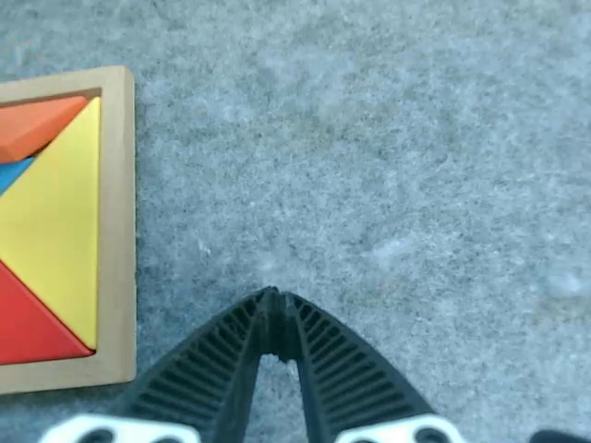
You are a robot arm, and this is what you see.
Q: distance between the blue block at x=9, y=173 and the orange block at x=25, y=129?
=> about 1.7 cm
